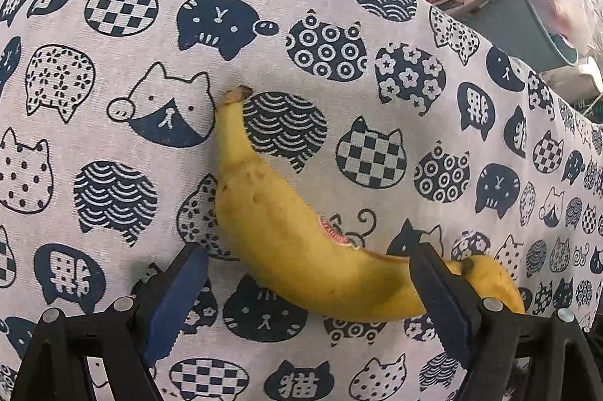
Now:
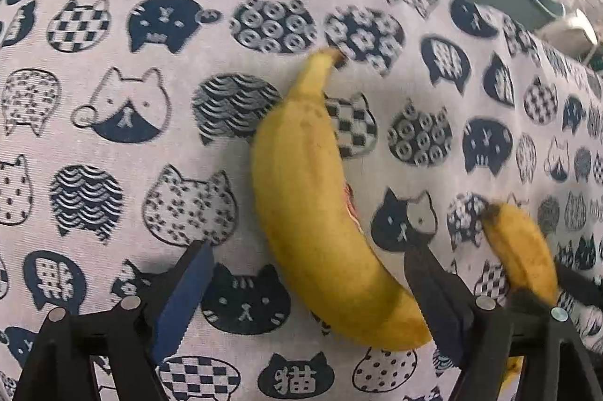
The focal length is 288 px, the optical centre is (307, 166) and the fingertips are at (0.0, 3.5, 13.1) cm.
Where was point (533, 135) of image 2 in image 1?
[536, 183]
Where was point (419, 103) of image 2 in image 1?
[447, 145]
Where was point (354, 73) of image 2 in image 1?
[396, 109]
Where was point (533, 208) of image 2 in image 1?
[524, 250]
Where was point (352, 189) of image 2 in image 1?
[376, 217]
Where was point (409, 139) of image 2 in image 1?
[432, 176]
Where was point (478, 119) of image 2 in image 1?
[494, 165]
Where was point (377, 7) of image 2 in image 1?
[425, 48]
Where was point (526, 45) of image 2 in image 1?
[545, 100]
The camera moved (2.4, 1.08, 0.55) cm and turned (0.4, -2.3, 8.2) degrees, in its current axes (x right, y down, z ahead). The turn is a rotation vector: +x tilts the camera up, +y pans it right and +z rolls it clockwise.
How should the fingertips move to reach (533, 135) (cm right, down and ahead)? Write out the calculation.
In image 1: (536, 183)
Lens distortion: too large to triangulate
Estimated depth ≈ 16.6 cm
Right of the camera ≈ 17.0 cm
Down from the camera ≈ -2.3 cm
From the fingertips = (right, down, depth) - fingertips = (17.0, -2.3, 16.6) - (0.0, 3.5, 13.1) = (17.0, -5.8, 3.5) cm
Would the fingertips close on that exact spot? no
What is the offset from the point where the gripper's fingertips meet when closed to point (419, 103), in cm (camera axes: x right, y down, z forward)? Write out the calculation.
In image 1: (447, 145)
Lens distortion: too large to triangulate
Estimated depth ≈ 14.2 cm
Right of the camera ≈ 6.0 cm
Down from the camera ≈ -3.3 cm
From the fingertips = (right, down, depth) - fingertips = (6.0, -3.3, 14.2) - (0.0, 3.5, 13.1) = (6.0, -6.8, 1.1) cm
Would the fingertips close on that exact spot? no
